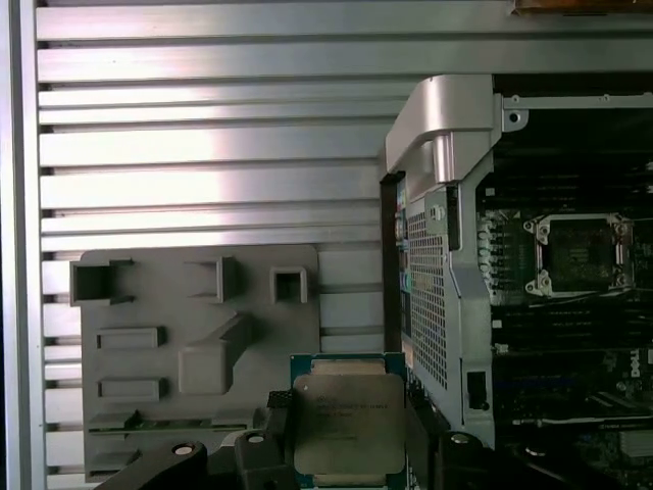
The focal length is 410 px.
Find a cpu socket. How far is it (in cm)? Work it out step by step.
Position in the image: (582, 249)
Edge pixels: (535, 256), (628, 254)
Span in pixels = √((628 - 535)² + (256 - 254)²) = 93 px
Physical span ≈ 8.6 cm
Distance from the camera = focal length · physical span / span in pixels = 410 · 8.6 / 93 = 37.9 cm
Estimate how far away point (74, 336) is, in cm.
37.7
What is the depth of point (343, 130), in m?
0.384
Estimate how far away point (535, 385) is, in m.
0.358
